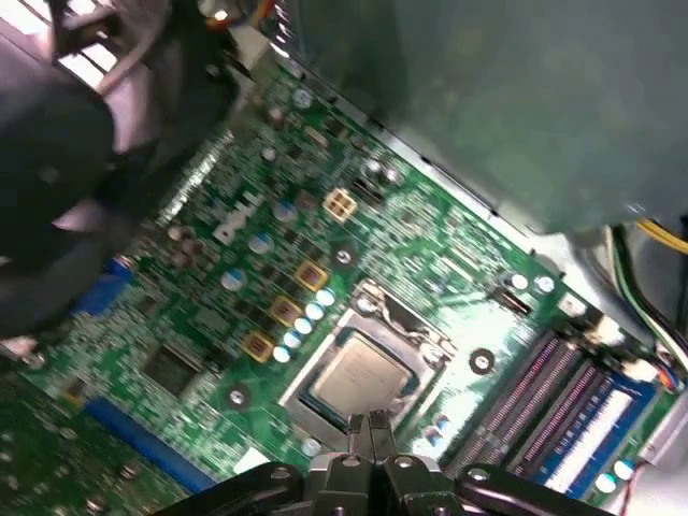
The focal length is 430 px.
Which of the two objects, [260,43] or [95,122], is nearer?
[95,122]

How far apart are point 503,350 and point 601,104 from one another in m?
0.12

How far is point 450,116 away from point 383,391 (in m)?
0.11

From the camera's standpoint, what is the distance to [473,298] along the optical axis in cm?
18.6

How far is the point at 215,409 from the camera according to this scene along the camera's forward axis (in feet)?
0.60

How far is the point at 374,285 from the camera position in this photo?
0.18 meters

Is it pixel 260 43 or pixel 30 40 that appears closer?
pixel 30 40

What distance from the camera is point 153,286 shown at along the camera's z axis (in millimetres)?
183

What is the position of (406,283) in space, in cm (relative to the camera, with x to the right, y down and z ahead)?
(2.7, 0.9, 18.6)

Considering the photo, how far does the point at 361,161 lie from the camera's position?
0.19m

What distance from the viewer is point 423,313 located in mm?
186

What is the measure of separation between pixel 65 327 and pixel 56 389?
0.03 meters

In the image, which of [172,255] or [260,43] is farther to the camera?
[172,255]

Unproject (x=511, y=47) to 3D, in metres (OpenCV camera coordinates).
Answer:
(0.039, -0.051, 0.099)

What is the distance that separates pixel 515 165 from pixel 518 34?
0.190 ft

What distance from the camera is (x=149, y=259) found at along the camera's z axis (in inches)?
7.18

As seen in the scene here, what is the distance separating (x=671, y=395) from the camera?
188 mm
